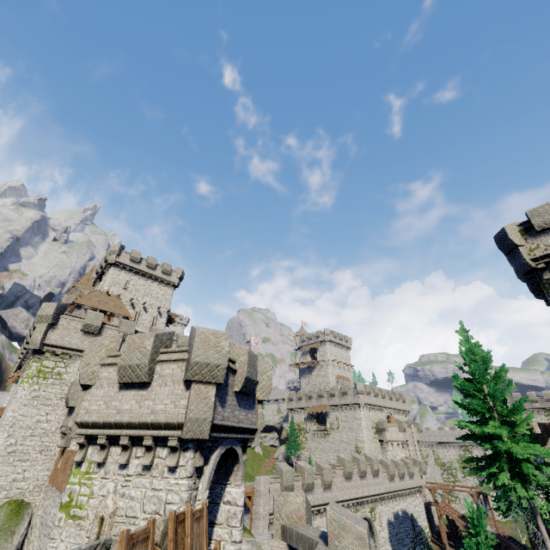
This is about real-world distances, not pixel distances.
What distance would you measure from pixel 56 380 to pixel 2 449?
16.5ft

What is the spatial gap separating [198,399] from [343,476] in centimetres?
3075

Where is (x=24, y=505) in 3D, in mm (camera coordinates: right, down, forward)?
(-17180, 15824, 18859)

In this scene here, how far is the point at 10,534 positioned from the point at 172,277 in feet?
109

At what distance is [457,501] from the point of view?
63.6 metres

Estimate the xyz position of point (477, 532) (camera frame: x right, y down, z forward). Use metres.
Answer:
(6.86, 8.72, 9.32)

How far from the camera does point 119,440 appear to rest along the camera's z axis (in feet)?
33.2

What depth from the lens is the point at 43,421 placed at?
69.5ft

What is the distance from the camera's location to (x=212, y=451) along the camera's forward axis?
10258 mm

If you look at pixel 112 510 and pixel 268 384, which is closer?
pixel 112 510

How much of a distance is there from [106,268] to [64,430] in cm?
2707

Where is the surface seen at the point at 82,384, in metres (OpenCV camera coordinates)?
(-7.65, 4.34, 10.90)

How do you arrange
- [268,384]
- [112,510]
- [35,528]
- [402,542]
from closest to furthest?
[112,510]
[268,384]
[35,528]
[402,542]

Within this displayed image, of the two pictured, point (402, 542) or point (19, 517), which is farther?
point (402, 542)

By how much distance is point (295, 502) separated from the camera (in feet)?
37.1

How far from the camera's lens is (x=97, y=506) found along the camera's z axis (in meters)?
9.20

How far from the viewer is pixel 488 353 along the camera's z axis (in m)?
18.8

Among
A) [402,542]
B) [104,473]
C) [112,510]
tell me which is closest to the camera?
[112,510]

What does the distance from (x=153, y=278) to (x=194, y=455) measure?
3902 cm

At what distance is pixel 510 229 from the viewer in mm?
20688

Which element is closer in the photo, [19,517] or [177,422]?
[177,422]

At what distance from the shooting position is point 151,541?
622 cm

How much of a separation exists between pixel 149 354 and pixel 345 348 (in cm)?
7070
